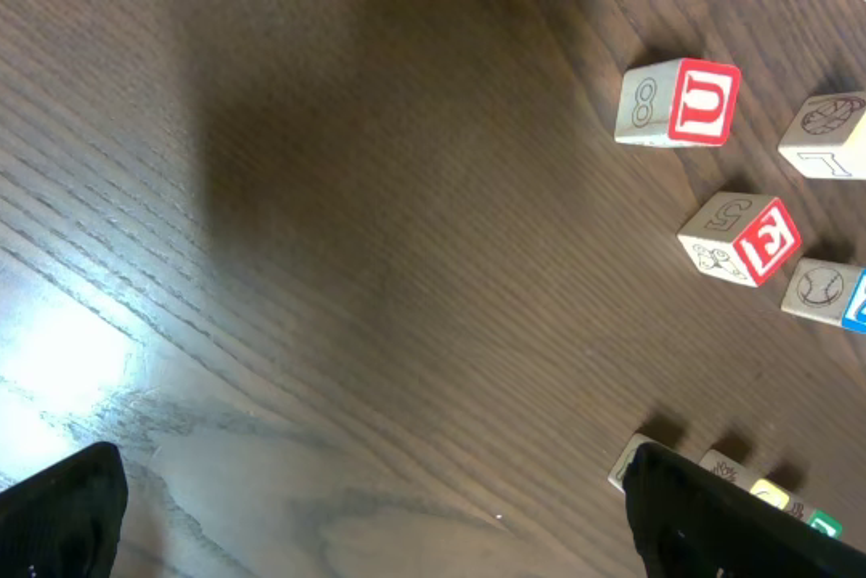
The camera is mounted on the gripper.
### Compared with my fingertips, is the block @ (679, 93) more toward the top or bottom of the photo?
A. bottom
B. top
B. top

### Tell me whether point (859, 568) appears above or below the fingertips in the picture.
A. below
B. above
A. below

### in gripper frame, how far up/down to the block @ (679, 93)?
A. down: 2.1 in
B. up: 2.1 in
B. up: 2.1 in

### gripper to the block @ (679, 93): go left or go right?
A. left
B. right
B. right

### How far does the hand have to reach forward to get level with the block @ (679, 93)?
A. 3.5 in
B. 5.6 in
B. 5.6 in

